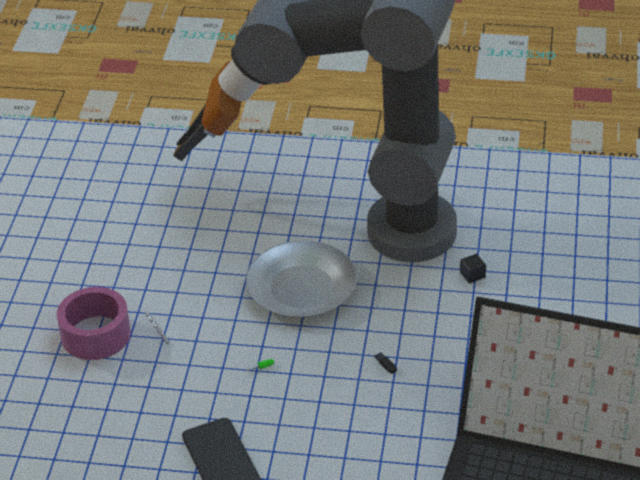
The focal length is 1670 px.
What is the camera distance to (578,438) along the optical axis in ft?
7.045

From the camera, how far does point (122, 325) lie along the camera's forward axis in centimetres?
233.0

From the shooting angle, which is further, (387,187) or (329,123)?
(329,123)

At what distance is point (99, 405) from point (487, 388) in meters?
0.529

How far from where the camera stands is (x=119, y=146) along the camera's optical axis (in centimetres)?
269.6

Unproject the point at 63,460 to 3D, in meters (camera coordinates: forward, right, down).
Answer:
(2.200, -0.338, 0.290)

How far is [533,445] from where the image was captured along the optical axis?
7.113 ft

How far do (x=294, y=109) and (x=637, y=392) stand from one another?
1768mm

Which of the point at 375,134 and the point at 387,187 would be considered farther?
the point at 375,134

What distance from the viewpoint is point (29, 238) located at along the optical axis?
253.4 cm

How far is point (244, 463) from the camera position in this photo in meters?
2.175

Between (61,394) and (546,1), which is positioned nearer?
(61,394)

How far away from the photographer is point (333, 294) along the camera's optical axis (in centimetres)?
241.1

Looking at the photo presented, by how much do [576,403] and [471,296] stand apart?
0.319 metres

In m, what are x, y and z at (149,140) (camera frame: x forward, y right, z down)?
(2.705, -0.276, -0.161)

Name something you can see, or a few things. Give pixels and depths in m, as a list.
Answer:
- cube (472, 268): 2.411 m
- plate (301, 278): 2.442 m

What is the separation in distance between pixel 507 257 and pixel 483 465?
41.6 cm

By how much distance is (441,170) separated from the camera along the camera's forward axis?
237.6 centimetres
